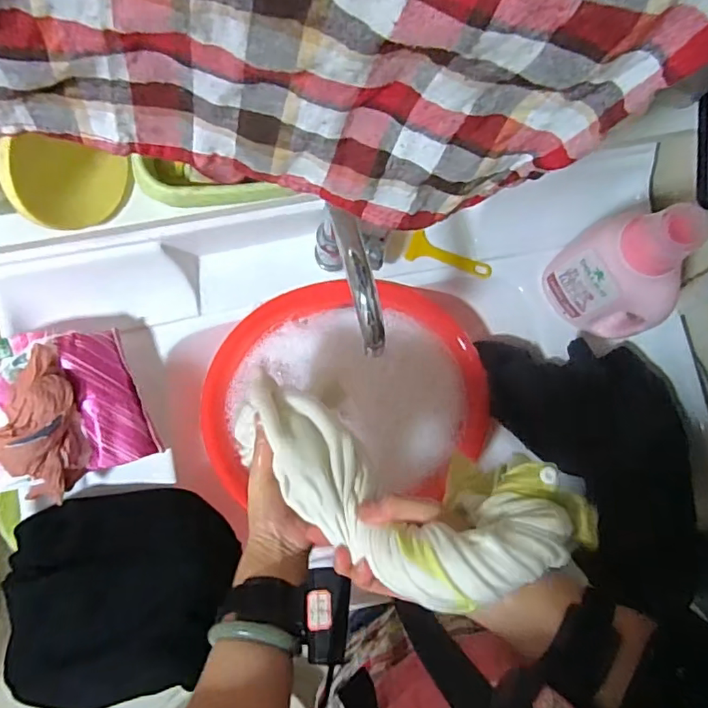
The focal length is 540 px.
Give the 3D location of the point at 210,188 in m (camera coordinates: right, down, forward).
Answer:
(-0.093, -0.107, 0.351)

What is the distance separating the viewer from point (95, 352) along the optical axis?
1.990 ft

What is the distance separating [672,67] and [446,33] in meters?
0.075

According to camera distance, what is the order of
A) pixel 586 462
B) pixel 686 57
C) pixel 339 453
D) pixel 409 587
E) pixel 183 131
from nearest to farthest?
pixel 686 57 < pixel 183 131 < pixel 409 587 < pixel 339 453 < pixel 586 462

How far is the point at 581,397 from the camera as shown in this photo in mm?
621

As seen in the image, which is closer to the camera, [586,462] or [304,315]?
[586,462]

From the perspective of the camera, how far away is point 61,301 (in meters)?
0.650

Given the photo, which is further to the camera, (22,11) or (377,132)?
(377,132)

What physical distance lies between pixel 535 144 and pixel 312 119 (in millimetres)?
98

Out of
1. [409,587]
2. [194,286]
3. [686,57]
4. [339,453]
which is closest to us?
[686,57]

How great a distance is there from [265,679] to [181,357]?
0.397 meters

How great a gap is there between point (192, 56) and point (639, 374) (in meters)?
0.589

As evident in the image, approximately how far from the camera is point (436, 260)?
0.698 metres

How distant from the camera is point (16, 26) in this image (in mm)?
195

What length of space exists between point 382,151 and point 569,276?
0.422 meters

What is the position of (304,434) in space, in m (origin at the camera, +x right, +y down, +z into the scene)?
(-0.043, 0.070, 0.470)

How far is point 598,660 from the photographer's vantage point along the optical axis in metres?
0.354

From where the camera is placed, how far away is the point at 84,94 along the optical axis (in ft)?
0.772

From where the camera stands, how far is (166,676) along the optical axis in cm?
54.9

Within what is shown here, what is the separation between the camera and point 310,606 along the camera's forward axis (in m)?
0.435

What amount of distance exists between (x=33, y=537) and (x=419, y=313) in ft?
1.722

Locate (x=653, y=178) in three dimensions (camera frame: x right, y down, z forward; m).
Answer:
(0.377, -0.221, 0.677)

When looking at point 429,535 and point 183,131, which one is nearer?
point 183,131
